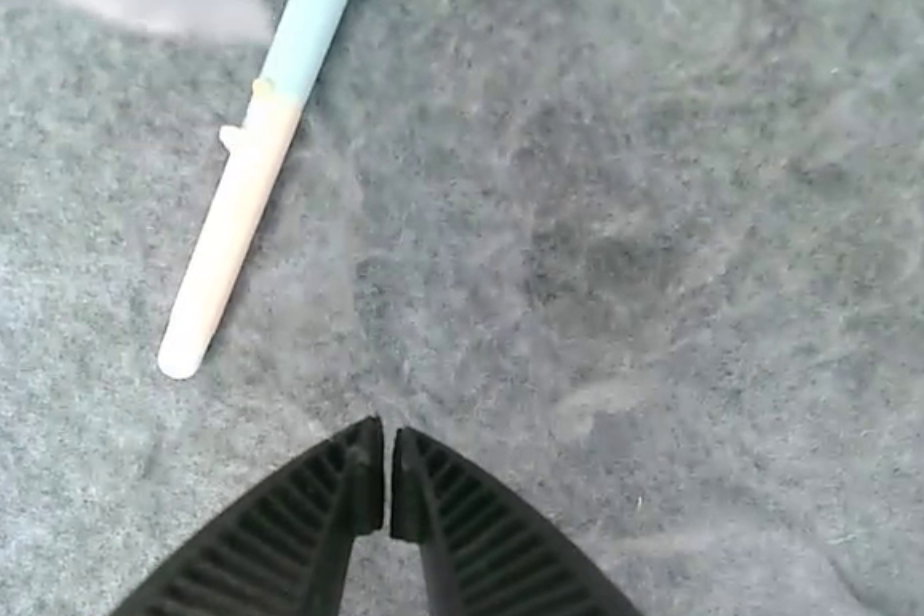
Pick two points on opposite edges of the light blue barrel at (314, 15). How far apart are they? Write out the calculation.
Actual size: about 1.2 cm
Edges: (286, 5), (337, 24)
Size in pixels = sqrt((337 - 286)^2 + (24 - 5)^2) = 54 px
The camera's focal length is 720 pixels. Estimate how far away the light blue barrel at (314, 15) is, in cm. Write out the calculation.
Depth = focal length * actual size / size in pixels = 720 * 1.2 / 54 = 16.0 cm
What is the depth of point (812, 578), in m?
0.20
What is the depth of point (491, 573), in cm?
9.6
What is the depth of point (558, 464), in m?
0.20
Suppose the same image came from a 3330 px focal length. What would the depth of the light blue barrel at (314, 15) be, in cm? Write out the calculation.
Depth = focal length * actual size / size in pixels = 3330 * 1.2 / 54 = 74.0 cm
